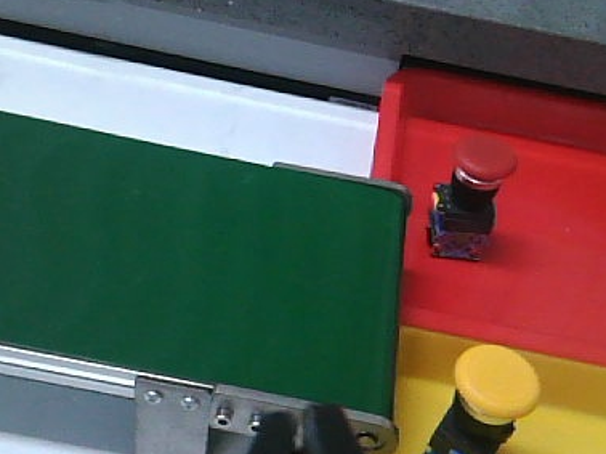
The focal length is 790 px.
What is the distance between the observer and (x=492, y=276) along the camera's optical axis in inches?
19.54

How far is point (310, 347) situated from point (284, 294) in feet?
0.106

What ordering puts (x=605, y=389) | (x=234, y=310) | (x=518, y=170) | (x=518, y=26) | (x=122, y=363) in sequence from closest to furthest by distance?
(x=122, y=363), (x=234, y=310), (x=605, y=389), (x=518, y=26), (x=518, y=170)

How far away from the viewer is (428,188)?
54.9 cm

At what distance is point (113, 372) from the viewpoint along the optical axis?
1.090 ft

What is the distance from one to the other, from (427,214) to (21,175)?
25.9 centimetres

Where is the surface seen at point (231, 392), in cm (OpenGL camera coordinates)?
(-3.0, -6.9, -32.9)

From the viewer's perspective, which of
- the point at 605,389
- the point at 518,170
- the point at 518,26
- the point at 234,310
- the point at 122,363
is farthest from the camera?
the point at 518,170

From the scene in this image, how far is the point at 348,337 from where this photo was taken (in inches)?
14.12

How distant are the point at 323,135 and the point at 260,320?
25.6cm

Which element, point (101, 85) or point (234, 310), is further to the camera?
point (101, 85)

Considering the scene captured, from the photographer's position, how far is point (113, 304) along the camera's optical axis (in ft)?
1.160

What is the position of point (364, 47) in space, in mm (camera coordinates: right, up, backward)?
(45, 131, -584)

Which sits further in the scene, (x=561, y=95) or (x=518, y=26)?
(x=561, y=95)

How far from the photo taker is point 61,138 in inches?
16.86

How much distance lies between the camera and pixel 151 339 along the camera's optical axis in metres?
0.343

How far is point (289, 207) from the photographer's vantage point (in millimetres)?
415

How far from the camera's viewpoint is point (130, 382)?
0.335 meters

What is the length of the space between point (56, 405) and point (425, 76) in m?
0.351

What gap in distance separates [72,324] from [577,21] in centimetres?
40.5

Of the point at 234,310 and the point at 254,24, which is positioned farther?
the point at 254,24

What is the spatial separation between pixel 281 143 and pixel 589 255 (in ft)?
0.738

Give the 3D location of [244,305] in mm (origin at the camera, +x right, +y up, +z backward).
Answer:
(-27, -36, -363)
